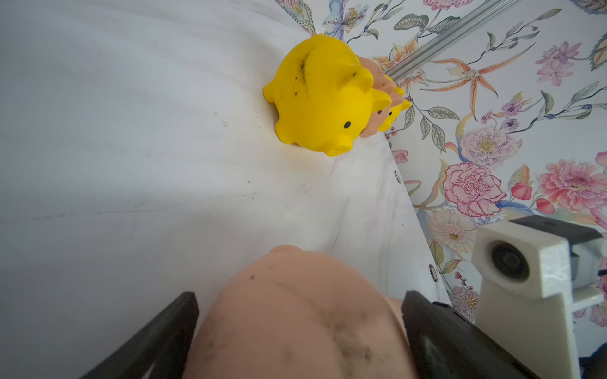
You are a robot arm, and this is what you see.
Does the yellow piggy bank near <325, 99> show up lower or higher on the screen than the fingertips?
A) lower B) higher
B)
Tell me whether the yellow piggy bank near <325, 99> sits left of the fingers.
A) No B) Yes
A)
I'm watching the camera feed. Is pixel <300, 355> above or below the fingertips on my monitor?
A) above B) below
B)
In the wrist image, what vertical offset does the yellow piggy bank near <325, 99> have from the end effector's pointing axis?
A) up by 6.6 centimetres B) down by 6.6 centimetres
A)
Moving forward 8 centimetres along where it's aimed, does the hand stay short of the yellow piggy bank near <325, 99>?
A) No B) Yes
B)
